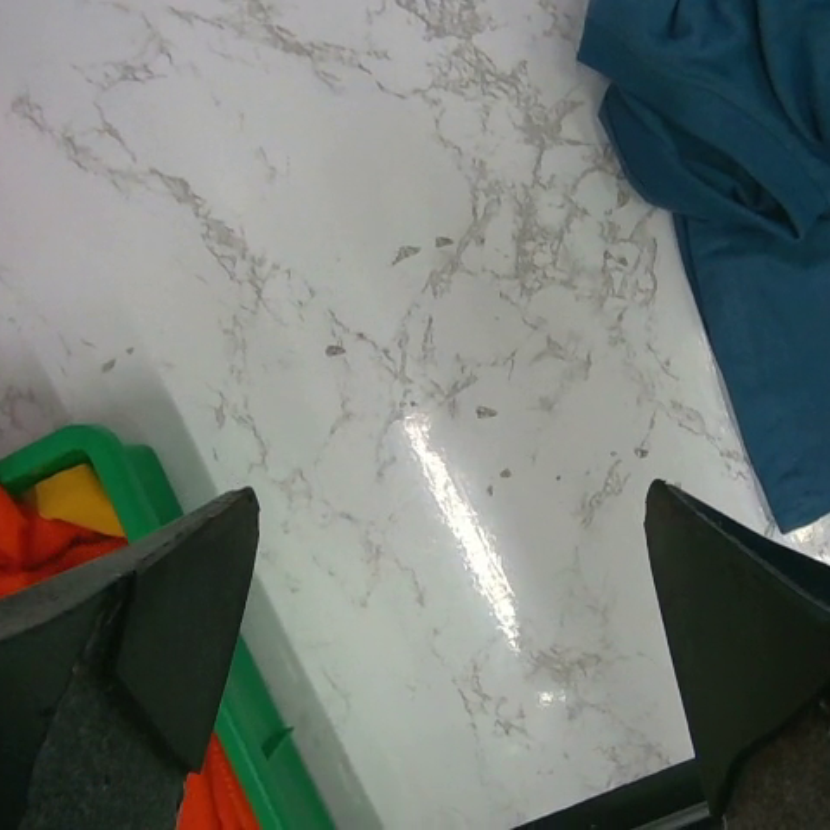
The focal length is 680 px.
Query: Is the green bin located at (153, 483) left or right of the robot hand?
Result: Left
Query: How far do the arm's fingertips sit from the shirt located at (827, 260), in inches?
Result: 10.4 in
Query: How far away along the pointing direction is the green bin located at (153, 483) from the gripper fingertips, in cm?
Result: 11.5 cm
